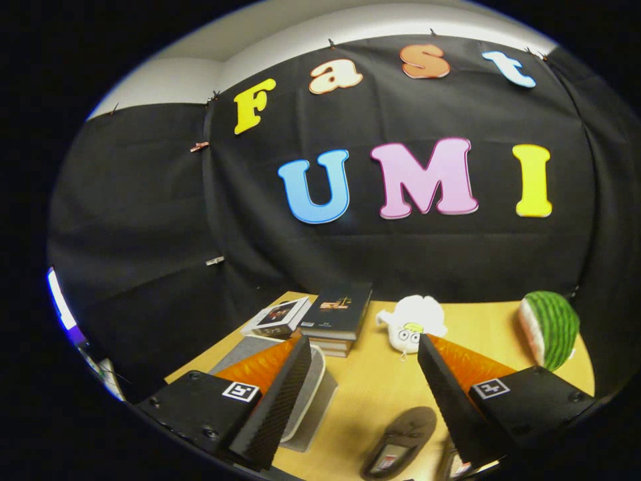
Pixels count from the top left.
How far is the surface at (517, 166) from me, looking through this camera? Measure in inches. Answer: 19.2 in.
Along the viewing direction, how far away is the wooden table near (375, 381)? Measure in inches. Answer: 16.1 in.
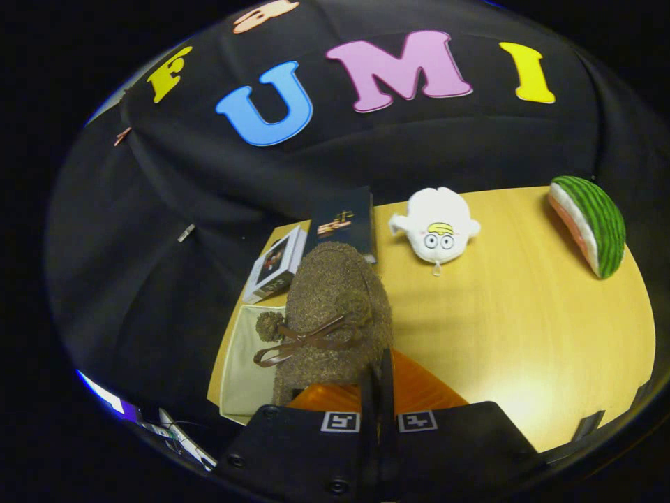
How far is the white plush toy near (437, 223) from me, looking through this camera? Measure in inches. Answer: 16.6 in.
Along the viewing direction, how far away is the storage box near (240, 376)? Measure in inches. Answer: 14.3 in.
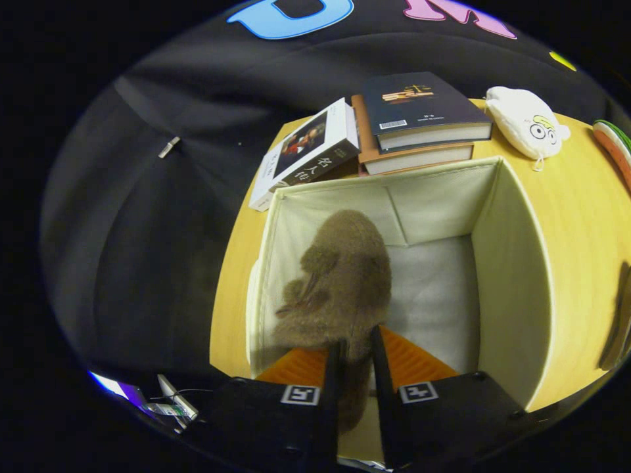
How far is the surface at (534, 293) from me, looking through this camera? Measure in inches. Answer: 3.0 in.
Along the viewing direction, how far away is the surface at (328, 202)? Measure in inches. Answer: 8.0 in.
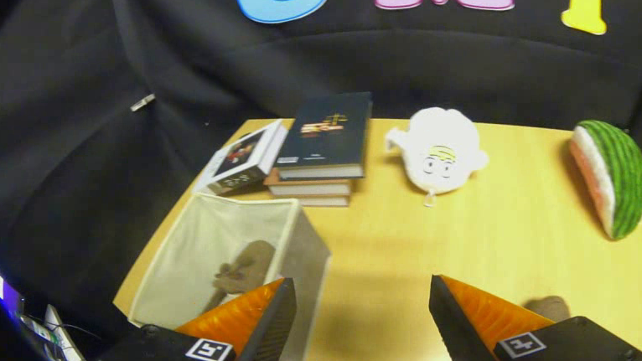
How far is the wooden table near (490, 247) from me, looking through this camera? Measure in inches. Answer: 14.8 in.
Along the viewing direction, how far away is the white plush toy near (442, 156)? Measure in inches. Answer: 17.5 in.
